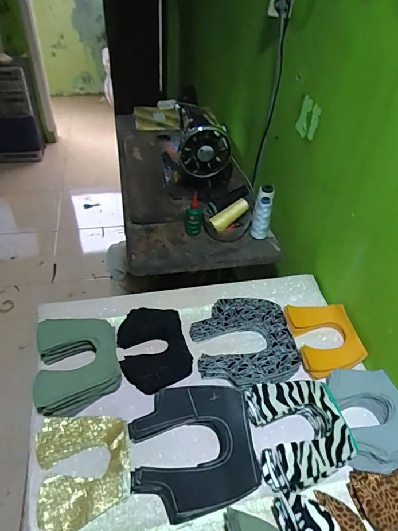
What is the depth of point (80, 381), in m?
0.64
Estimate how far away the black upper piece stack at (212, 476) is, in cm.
57.9
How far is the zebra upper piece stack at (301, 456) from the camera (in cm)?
59.9
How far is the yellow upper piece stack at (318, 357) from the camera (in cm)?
74.2
